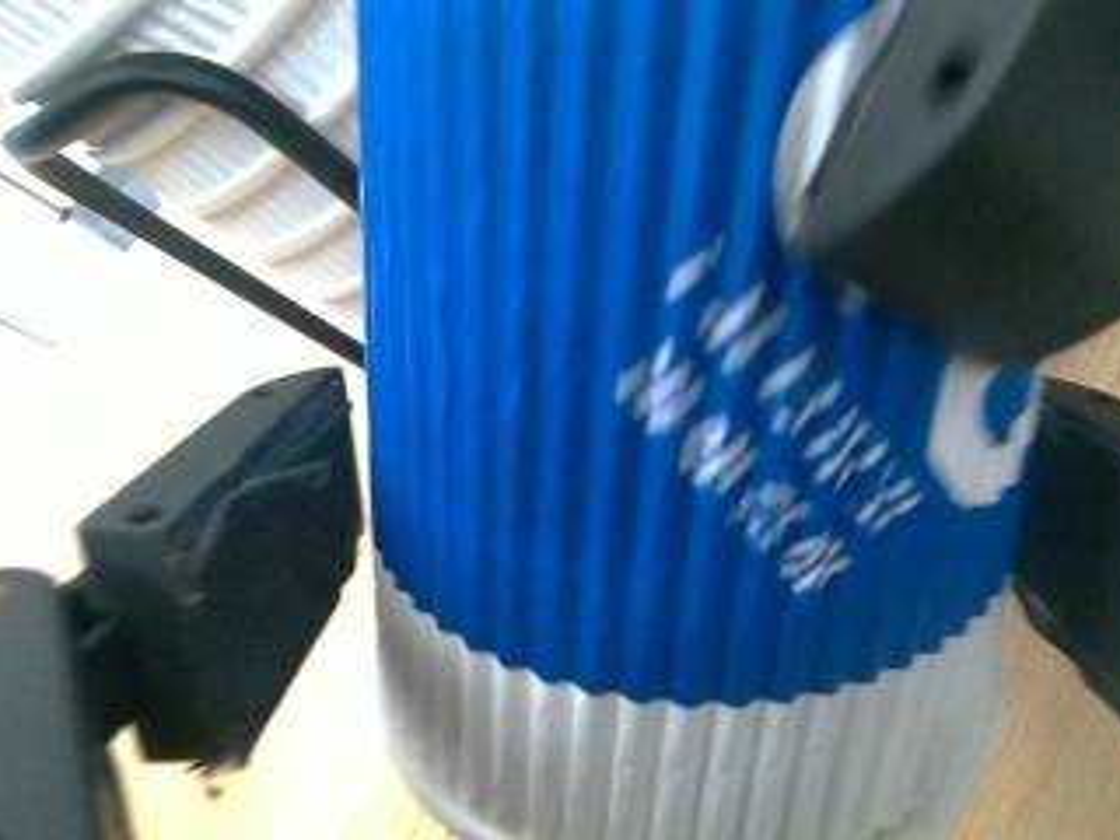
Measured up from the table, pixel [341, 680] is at 0 cm.
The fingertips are 6 cm off the table.
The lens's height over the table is 15 cm.
